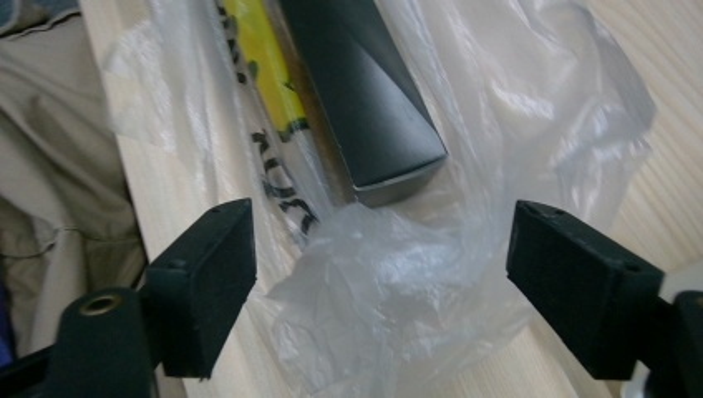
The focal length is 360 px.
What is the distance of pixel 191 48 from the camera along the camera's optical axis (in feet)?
0.81

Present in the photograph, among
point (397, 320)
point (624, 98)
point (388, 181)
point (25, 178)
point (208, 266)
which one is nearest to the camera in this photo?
point (208, 266)

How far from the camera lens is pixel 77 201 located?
253mm

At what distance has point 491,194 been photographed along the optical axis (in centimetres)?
22.0

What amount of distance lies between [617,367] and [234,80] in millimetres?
241

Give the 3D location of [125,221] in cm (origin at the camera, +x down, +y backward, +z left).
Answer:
(1.7, -26.6, 16.7)

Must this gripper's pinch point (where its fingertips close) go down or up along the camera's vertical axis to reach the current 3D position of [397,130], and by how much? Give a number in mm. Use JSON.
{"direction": "up", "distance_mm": 39}

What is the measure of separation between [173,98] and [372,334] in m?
0.19

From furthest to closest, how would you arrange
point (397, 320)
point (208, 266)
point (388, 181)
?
point (397, 320) → point (388, 181) → point (208, 266)

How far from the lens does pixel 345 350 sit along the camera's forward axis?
0.637 feet

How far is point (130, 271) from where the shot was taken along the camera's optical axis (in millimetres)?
259

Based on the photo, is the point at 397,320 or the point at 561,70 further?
the point at 561,70

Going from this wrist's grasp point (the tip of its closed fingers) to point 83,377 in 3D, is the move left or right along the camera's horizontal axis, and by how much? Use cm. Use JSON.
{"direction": "left", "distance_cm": 4.4}

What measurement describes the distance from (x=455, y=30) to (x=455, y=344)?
0.678 ft

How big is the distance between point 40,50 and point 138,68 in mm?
96

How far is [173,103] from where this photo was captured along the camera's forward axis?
0.23m

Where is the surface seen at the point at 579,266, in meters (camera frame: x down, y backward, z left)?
(0.014, -0.073, -0.047)

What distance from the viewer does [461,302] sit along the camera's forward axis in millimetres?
202

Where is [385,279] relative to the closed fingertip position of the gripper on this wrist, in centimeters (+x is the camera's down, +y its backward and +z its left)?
(3.8, -8.6, -1.0)

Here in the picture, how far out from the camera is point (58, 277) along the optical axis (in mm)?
201

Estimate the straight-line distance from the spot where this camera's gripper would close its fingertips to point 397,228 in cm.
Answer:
9.8

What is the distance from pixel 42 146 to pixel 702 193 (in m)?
0.43

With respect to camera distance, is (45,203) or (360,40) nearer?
(360,40)

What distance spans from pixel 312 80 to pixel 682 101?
0.25 meters

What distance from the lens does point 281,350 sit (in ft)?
0.64

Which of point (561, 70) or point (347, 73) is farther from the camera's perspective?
point (561, 70)

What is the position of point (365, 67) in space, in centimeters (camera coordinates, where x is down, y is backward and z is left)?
(-6.6, -18.2, -0.7)
